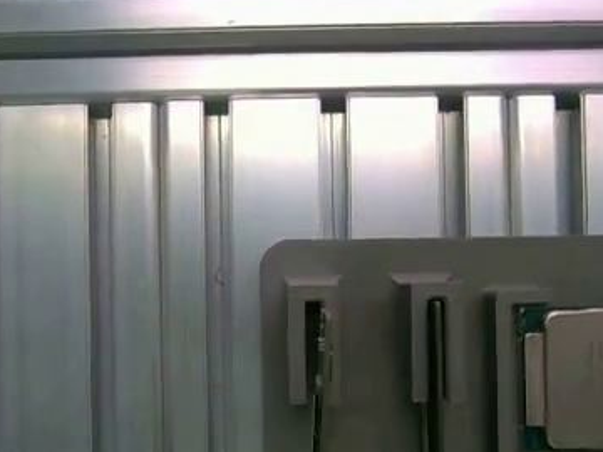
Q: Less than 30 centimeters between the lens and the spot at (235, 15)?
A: Yes
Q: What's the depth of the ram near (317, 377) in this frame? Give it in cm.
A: Approximately 19.1 centimeters
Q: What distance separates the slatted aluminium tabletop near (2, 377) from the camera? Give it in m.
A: Approximately 0.218 meters
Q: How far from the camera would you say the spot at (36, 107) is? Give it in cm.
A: Approximately 22.8 centimeters
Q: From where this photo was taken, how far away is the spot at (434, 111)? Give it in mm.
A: Approximately 229 millimeters
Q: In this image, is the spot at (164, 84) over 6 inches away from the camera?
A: Yes
